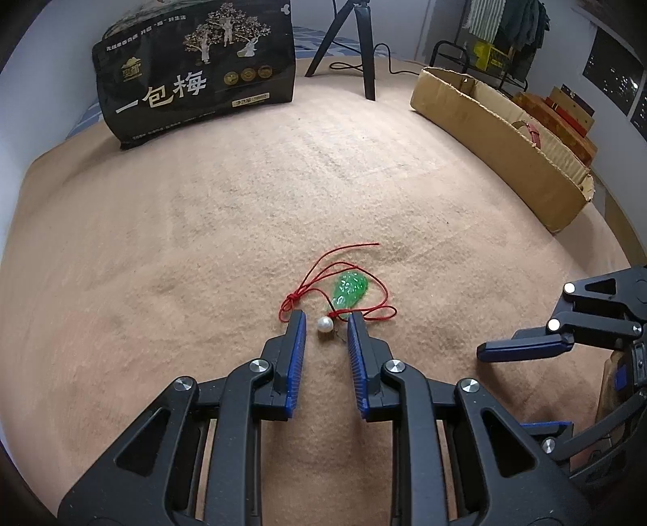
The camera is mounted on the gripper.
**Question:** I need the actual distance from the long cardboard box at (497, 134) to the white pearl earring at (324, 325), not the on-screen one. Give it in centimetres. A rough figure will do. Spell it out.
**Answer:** twenty-six centimetres

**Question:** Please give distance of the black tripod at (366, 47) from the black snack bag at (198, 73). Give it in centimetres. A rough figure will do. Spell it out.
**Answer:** twenty-three centimetres

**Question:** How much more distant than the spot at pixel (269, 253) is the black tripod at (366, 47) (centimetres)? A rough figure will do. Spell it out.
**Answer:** eleven centimetres

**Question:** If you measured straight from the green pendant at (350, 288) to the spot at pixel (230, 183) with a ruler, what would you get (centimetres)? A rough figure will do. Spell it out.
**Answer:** twelve centimetres

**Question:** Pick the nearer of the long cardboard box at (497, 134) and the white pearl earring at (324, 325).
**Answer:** the white pearl earring

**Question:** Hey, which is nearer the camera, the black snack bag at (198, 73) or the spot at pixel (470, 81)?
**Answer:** the black snack bag at (198, 73)

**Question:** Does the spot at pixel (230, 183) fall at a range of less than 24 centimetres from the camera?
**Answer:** yes

